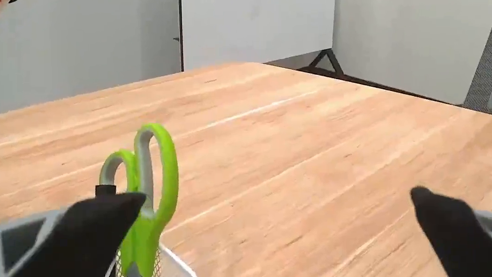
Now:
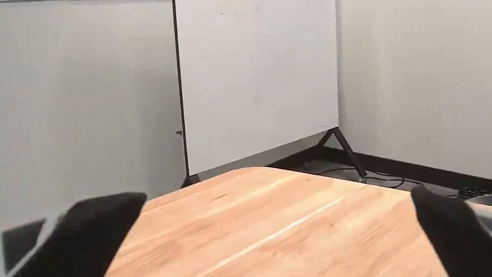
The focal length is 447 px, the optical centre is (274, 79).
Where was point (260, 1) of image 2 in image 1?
out of view
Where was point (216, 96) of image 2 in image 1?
[214, 7]
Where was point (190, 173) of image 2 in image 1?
hidden
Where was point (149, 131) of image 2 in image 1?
[147, 37]
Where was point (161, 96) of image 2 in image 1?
[160, 3]
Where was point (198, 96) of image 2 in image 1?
[197, 5]
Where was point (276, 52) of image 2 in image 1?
out of view
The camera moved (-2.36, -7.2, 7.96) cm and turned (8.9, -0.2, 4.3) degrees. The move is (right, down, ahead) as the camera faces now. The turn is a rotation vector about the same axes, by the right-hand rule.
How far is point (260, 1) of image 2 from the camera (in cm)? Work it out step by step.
In image 1: out of view, so can't triangulate
Depth by eye ≈ 242.9 cm
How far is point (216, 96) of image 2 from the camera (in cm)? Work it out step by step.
In image 1: (214, 7)
Lens distortion: small
Without the rotation = (214, 7) rotated by (-8.9, 0.2, -4.3) degrees = (214, 82)
Disparity in y = 82 - 96 = -14 px
Pixels from centre = 82 - 79 = 3 px
Depth = (focal length × move down - pixels from centre × move ahead) / disparity = (447 × (-7.2) - 3 × 7.96) / (-14) = (-3218.4 - 23.88) / (-14) = -3242.28 / (-14) = 231.6 cm
